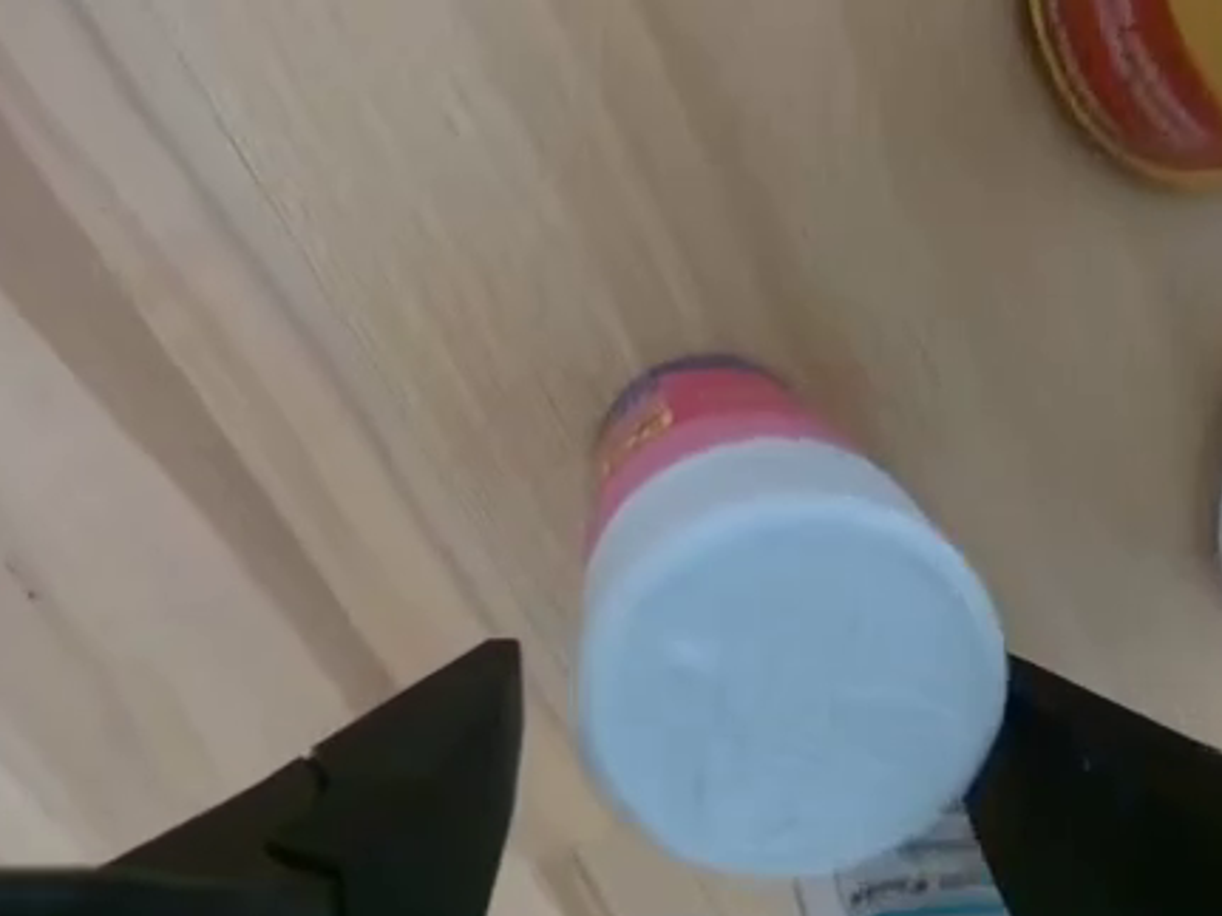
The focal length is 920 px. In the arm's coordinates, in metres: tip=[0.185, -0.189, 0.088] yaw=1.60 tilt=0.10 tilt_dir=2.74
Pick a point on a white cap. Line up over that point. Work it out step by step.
White cap: pixel (792, 667)
Where the gripper would land: (747, 674)
Offset right in the image ≈ -0.001 m
Offset up in the image ≈ 0.014 m
Image right, in the arm's axes = (cos(yaw), sin(yaw)) = (cos(1.60), sin(1.60)) = (-0.029, 1.000)
Image up, in the arm's axes = (-sin(yaw), cos(yaw)) = (-1.000, -0.029)
Move = offset right · image right + offset up · image up = -0.001 · (-0.029, 1.000) + 0.014 · (-1.000, -0.029) = (-0.014, -0.001) m
New position = tip + move = (0.185, -0.189) + (-0.014, -0.001) = (0.171, -0.190) m
Distance to move = √((-0.014)² + (-0.001)²) = 0.014 m
Already lined up (within 0.02 m)? 0.014 < 0.02, so yes
